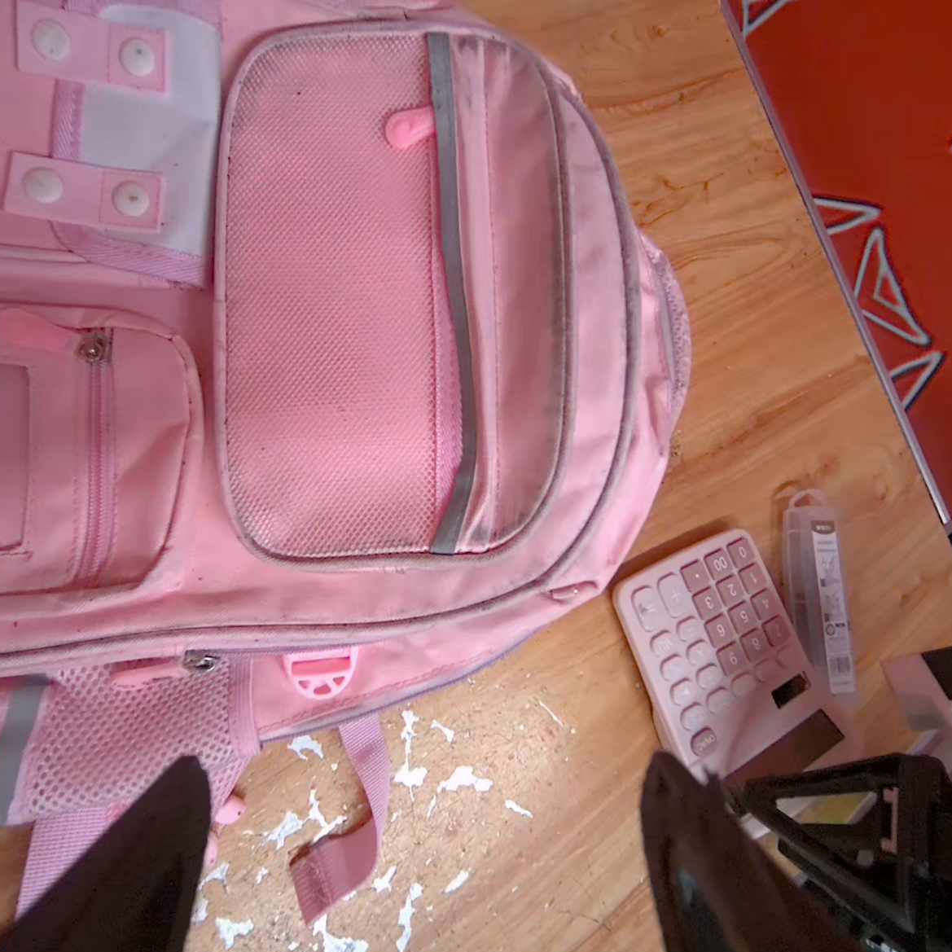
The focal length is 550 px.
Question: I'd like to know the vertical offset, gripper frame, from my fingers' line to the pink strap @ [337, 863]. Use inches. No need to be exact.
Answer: down 8

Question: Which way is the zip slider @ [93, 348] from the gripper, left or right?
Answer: left

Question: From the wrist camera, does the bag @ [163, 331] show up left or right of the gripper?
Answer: left

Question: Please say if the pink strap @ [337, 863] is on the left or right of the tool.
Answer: left

